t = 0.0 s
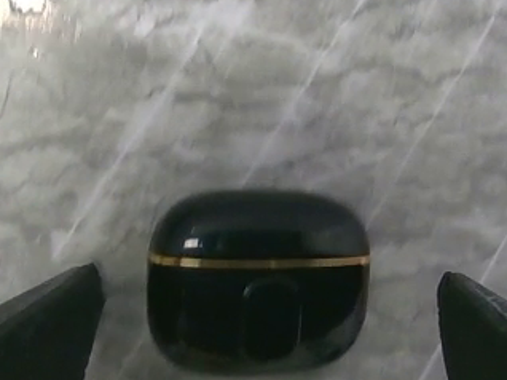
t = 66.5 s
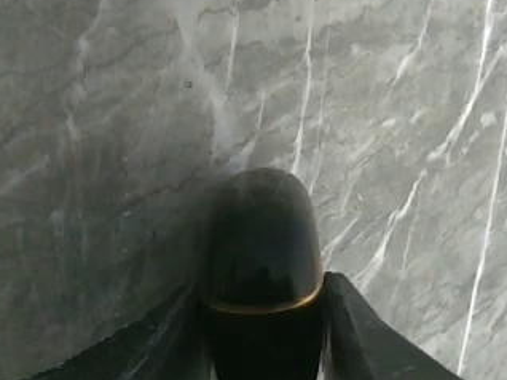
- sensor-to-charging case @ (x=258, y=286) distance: 111 millimetres
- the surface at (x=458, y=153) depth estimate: 208 millimetres
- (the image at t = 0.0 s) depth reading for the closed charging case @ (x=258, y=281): 144 millimetres
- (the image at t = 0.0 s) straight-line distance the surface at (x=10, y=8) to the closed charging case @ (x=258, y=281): 83 millimetres
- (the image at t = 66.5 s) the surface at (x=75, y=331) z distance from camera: 136 millimetres
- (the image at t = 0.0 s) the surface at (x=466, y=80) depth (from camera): 168 millimetres
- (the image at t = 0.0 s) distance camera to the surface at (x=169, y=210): 156 millimetres
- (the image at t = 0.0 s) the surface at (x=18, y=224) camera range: 151 millimetres
